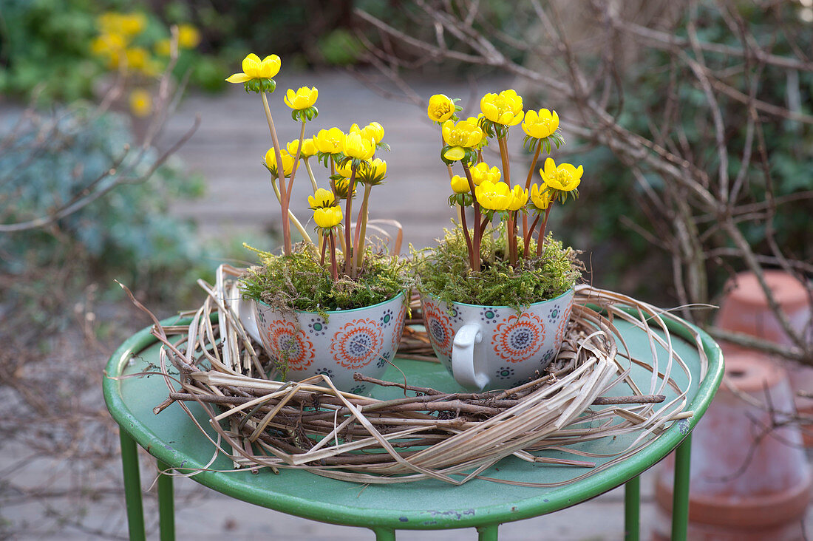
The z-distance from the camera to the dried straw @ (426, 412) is 75.7 centimetres.
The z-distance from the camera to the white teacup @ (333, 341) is 72.9 centimetres.
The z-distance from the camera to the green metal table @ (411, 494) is 66.8 centimetres.
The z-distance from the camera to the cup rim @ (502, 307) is 72.1 centimetres.
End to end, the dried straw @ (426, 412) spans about 32.8 centimetres.
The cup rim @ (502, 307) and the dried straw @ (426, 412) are 9.3 centimetres apart.
